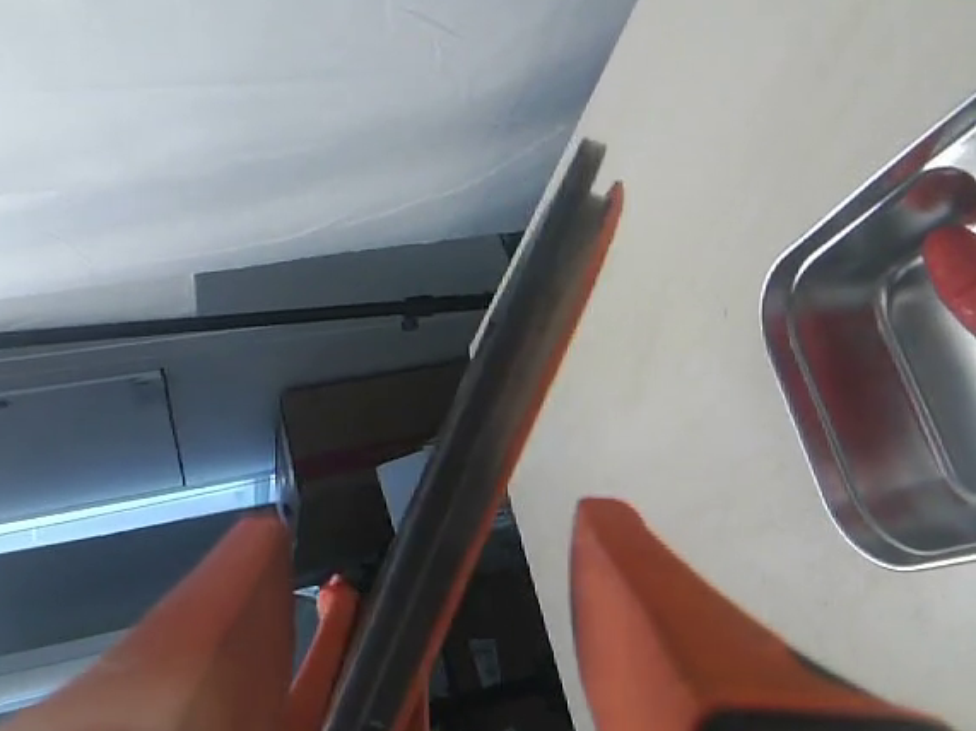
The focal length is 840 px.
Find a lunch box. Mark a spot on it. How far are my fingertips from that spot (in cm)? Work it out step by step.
Where the fingertips would meet: at (437, 582), depth ≈ 12.0 cm
Lunch box: at (840, 381), depth ≈ 40.6 cm
Forward = object depth - fingertip depth = 40.6 - 12.0 = 28.6 cm
Right of the fingertips ≈ 19.6 cm
Down from the fingertips ≈ -1.7 cm
Total distance = sqrt(forward^2 + right^2 + down^2) = sqrt(28.6^2 + 19.6^2 + (-1.7)^2) = 34.7 cm
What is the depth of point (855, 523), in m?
0.378
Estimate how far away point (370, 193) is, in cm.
82.6
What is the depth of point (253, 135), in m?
0.707
